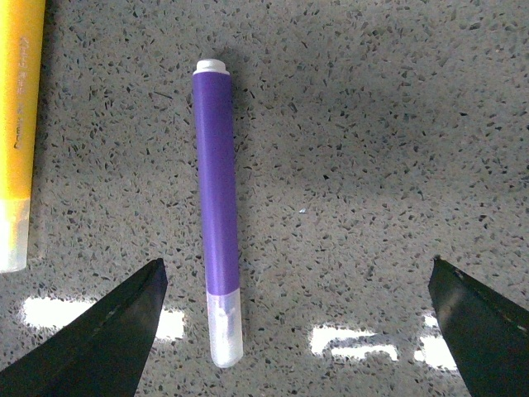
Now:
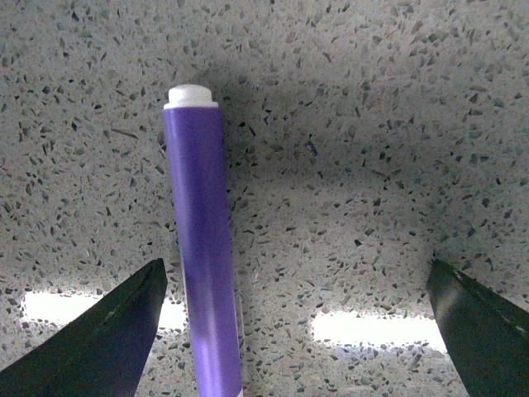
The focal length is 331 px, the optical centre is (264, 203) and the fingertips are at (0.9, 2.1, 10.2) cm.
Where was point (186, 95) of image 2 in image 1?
[209, 64]
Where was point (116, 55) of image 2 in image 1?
[161, 40]
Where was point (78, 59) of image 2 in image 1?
[134, 43]
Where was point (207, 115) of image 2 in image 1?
[222, 78]
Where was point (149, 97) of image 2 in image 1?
[182, 69]
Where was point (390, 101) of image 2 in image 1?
[347, 75]
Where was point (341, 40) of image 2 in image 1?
[314, 33]
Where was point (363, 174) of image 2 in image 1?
[329, 126]
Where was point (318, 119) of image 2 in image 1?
[298, 87]
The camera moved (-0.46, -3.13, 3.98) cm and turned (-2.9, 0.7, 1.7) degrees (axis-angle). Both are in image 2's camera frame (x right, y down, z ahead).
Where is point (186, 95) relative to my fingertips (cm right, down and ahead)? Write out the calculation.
Same point in image 1: (209, 64)
Lens distortion: small
Without the rotation = (209, 64) rotated by (2.9, -0.7, -1.7) degrees = (199, 45)
Disparity in y = 45 - 95 = -50 px
Pixels from centre = 45 - 203 = -158 px
Depth = (focal length · move down - pixels from centre · move ahead) / disparity = (331 · (-3.13) - (-158) · 3.98) / (-50) = (-1036.03 - (-628.84)) / (-50) = -407.19 / (-50) = 8.1 cm
Right of the camera = (x - centre x) · depth / focal length = (186 - 264) · 8.1 / 331 = -1.9 cm
Down from the camera = (y - centre y) · depth / focal length = (95 - 203) · 8.1 / 331 = -2.6 cm
Offset = (right, down, depth) - fingertips = (-1.9, -2.6, 8.1) - (0.9, 2.1, 10.2) = (-2.8, -4.7, -2.1) cm
Between the fingers? no
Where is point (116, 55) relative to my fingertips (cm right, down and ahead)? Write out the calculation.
Same point in image 1: (161, 40)
Lens distortion: small
Without the rotation = (161, 40) rotated by (2.9, -0.7, -1.7) degrees = (149, 21)
Disparity in y = 21 - 55 = -34 px
Pixels from centre = 21 - 203 = -182 px
Depth = (focal length · move down - pixels from centre · move ahead) / disparity = (331 · (-3.13) - (-182) · 3.98) / (-34) = (-1036.03 - (-724.36)) / (-34) = -311.67 / (-34) = 9.2 cm
Right of the camera = (x - centre x) · depth / focal length = (116 - 264) · 9.2 / 331 = -4.1 cm
Down from the camera = (y - centre y) · depth / focal length = (55 - 203) · 9.2 / 331 = -4.1 cm
Offset = (right, down, depth) - fingertips = (-4.1, -4.1, 9.2) - (0.9, 2.1, 10.2) = (-5.0, -6.2, -1.0) cm
Between the fingers? no
